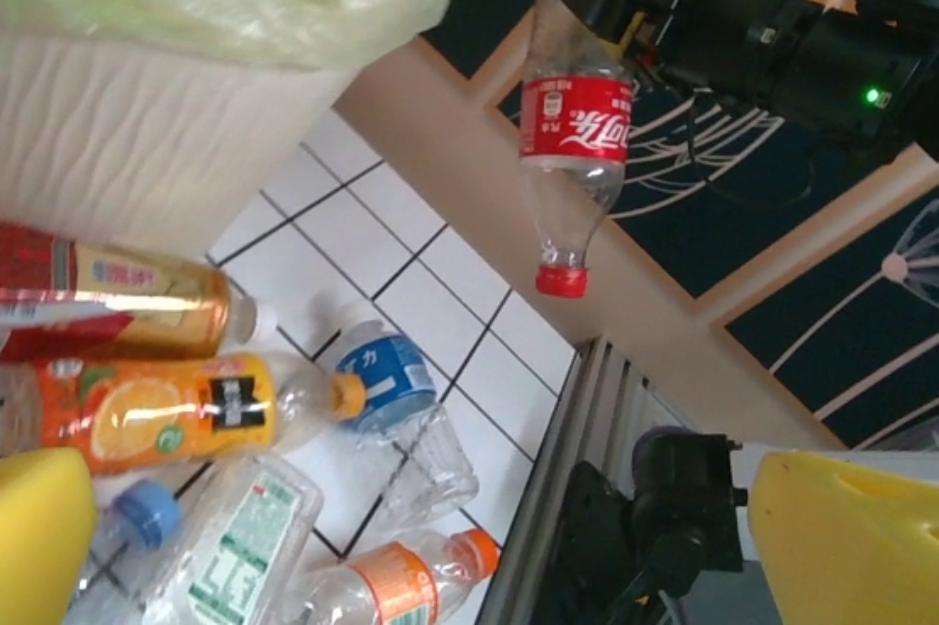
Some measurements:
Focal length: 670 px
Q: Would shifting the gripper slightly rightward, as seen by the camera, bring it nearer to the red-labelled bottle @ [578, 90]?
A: yes
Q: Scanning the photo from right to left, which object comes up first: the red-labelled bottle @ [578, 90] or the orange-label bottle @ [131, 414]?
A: the red-labelled bottle
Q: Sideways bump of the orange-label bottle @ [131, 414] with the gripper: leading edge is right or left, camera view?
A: left
